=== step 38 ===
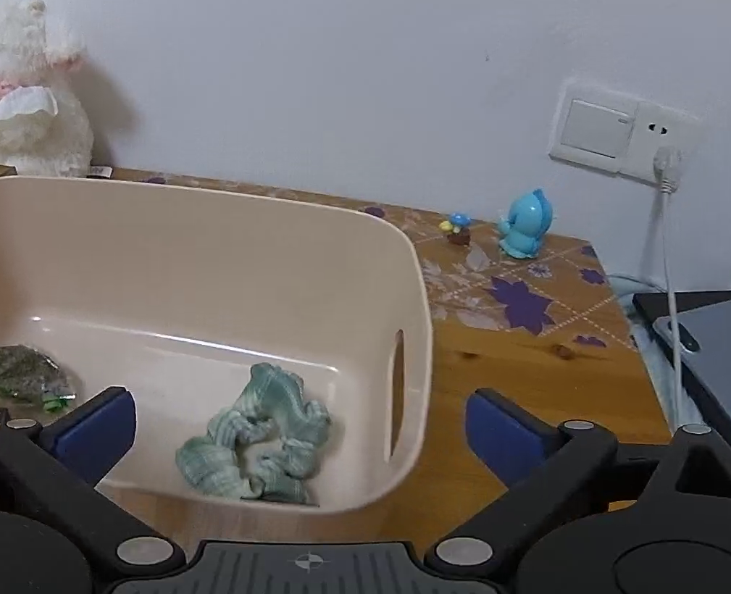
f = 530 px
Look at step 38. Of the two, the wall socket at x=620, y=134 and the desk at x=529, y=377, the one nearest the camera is the desk.
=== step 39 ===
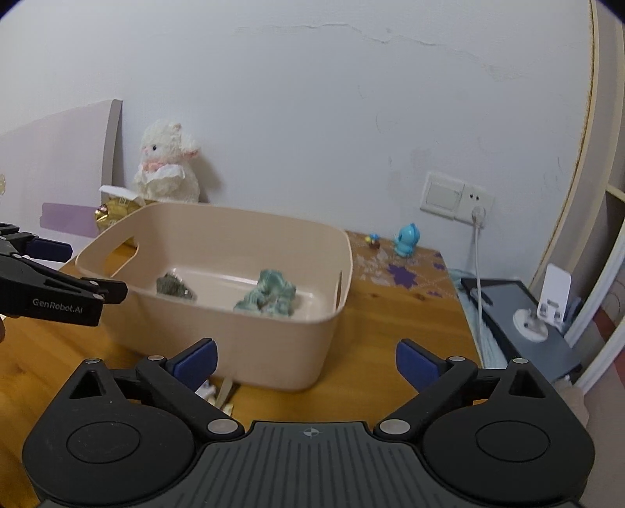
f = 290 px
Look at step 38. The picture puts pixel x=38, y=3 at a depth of forty centimetres.
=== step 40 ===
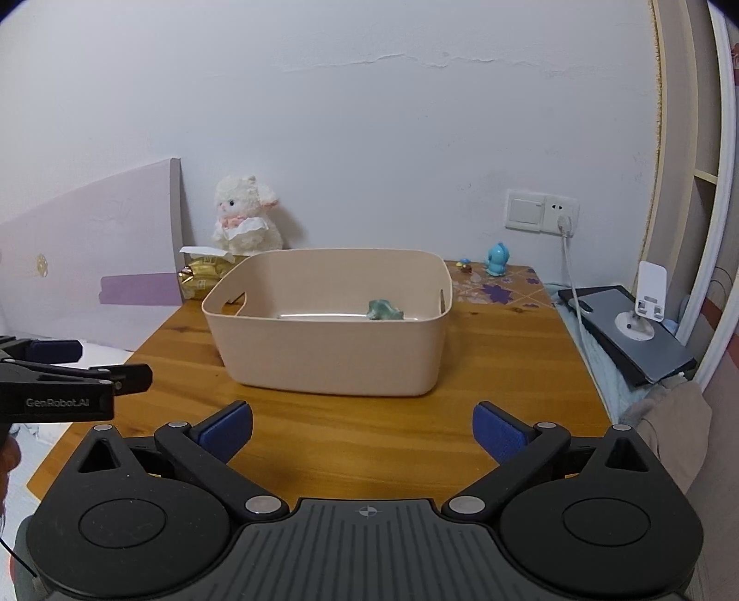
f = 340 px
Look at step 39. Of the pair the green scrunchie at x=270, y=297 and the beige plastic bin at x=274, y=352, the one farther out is the green scrunchie.
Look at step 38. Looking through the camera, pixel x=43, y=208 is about thirty centimetres away.
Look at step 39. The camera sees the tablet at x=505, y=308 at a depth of fifty-two centimetres.
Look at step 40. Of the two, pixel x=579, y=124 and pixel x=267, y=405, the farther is pixel x=579, y=124.
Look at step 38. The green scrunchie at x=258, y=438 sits twenty-eight centimetres from the camera.
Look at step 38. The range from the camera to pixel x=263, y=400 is twenty-nine centimetres.
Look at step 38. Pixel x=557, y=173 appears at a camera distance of fifty-five centimetres.
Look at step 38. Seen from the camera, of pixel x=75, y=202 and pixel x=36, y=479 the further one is pixel x=75, y=202.
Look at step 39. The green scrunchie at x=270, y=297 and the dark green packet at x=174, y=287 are thirteen centimetres apart.
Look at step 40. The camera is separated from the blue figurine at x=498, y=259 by sixty-five centimetres.
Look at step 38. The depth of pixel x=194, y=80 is fifty-two centimetres.
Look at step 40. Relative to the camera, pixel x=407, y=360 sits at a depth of thirty-five centimetres.
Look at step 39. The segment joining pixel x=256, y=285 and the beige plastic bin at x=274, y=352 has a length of sixteen centimetres.
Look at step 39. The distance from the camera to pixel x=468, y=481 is four centimetres.
